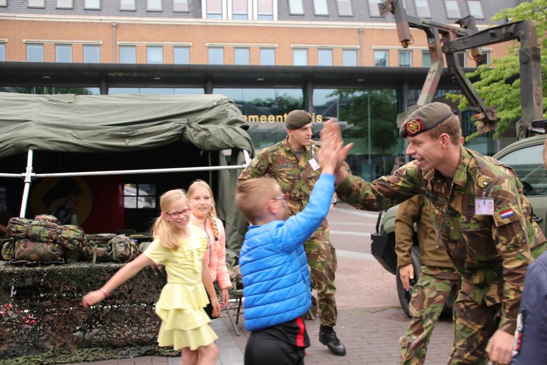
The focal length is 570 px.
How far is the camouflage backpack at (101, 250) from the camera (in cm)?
546.9
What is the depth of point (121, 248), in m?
5.484
